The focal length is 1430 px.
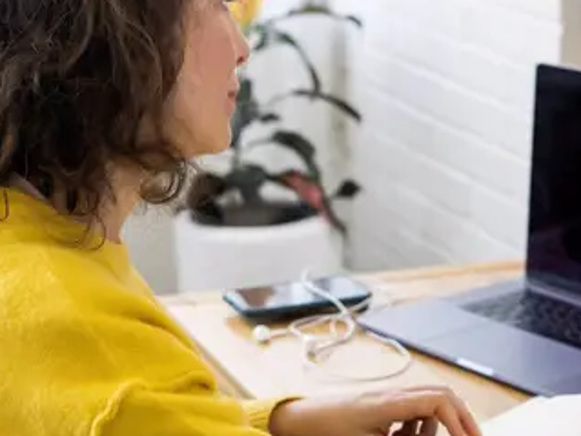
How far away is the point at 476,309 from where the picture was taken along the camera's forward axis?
1.58 metres

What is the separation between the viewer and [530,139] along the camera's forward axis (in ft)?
5.95

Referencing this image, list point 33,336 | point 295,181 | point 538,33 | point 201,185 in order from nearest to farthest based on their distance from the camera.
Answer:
point 33,336
point 201,185
point 538,33
point 295,181

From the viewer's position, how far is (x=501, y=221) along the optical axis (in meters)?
2.05

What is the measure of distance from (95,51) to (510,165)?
1.08 meters

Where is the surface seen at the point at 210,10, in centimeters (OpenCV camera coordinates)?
(-6, -16, 108)

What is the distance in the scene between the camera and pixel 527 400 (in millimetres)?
1328

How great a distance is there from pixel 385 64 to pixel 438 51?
19 cm

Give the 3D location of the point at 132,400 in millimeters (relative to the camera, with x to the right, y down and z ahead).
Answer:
(-100, 115, 909)

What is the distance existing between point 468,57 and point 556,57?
251 millimetres

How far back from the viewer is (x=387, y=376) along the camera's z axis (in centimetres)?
142

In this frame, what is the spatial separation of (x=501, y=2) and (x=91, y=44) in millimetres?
1067

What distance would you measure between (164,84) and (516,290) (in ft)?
2.34

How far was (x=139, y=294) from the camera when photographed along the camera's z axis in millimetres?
1046

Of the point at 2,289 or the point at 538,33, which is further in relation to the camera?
the point at 538,33

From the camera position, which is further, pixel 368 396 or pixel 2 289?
pixel 368 396

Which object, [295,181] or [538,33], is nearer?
[538,33]

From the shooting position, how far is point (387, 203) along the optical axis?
2415mm

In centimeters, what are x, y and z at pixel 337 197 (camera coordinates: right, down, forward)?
(8, -4, 251)

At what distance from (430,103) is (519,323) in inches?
29.5

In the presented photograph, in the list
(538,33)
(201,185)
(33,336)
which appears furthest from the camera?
(538,33)

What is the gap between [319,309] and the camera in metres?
1.60

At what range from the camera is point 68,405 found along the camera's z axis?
91 centimetres
